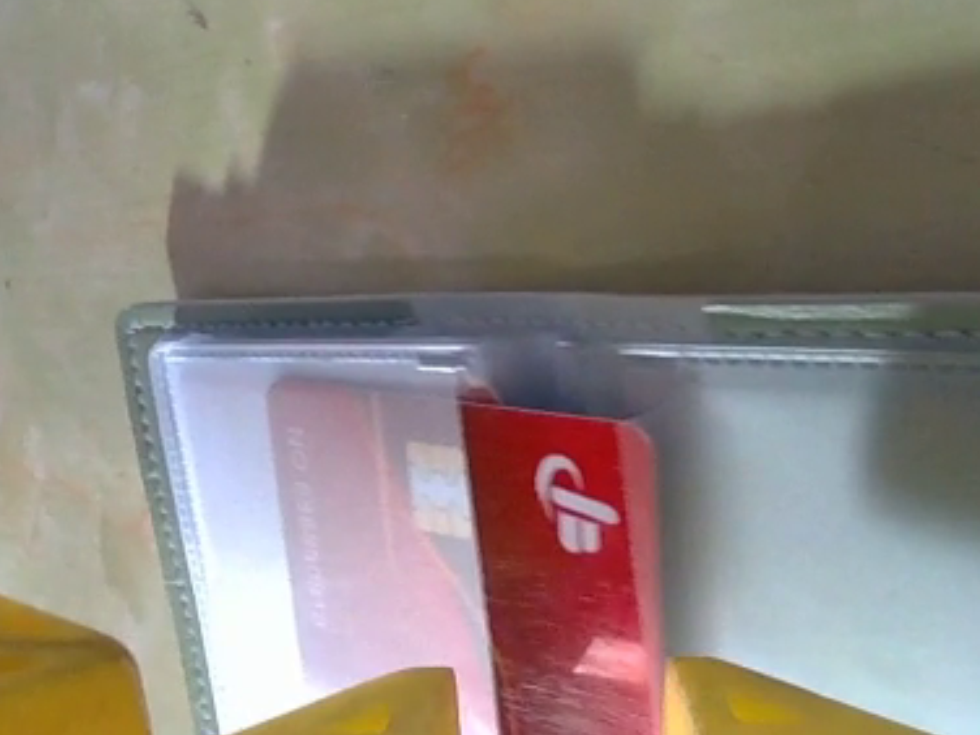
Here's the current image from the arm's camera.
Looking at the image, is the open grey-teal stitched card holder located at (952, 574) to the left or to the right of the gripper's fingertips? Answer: right
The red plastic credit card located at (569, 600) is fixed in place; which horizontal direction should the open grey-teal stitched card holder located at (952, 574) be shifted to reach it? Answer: left
